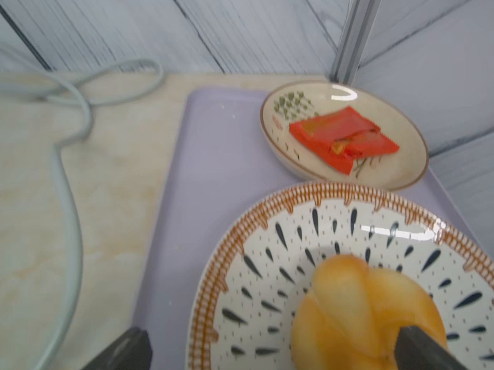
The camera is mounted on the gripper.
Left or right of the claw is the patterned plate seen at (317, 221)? right
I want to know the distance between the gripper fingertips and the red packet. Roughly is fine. roughly 20 cm
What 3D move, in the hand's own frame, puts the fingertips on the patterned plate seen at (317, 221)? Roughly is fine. 3 cm right, then 3 cm down, then 10 cm forward
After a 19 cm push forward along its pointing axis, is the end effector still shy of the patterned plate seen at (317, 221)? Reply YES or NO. NO
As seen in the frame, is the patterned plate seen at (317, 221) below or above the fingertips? above
